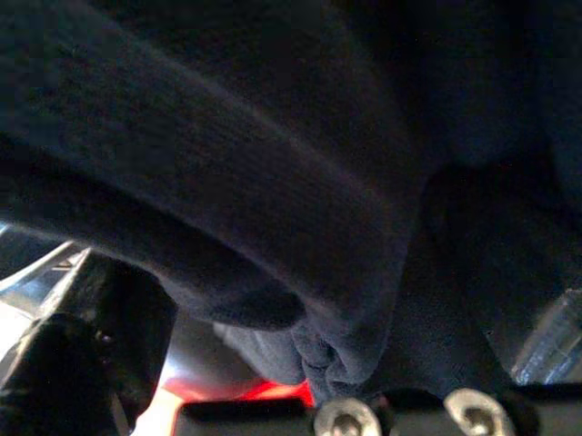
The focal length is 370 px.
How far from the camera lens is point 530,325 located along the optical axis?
0.201 ft

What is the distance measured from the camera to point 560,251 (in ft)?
0.201

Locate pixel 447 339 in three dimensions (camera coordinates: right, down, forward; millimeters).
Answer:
(40, 32, 93)

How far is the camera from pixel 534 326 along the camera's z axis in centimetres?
6.1

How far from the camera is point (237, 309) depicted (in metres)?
0.061

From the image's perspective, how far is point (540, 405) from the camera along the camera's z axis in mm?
52

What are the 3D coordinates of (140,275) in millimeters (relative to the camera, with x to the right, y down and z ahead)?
(-25, 10, 61)

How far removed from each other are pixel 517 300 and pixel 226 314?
51 mm

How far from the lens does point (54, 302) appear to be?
2.48 inches

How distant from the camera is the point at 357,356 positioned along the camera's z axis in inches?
3.57

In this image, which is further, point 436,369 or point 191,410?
point 436,369

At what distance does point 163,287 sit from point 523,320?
6.1 centimetres

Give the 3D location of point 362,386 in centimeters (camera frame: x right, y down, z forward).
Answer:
(1.7, 4.2, 8.8)

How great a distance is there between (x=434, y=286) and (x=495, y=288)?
0.071 ft

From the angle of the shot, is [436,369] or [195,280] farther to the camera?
[436,369]

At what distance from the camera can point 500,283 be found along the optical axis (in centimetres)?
7.0

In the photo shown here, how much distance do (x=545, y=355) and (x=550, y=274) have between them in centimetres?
1.3

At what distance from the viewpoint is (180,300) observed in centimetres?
6.1

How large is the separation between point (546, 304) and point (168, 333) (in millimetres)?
65

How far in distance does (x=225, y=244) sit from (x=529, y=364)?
53 millimetres

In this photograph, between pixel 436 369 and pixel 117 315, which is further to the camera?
pixel 436 369
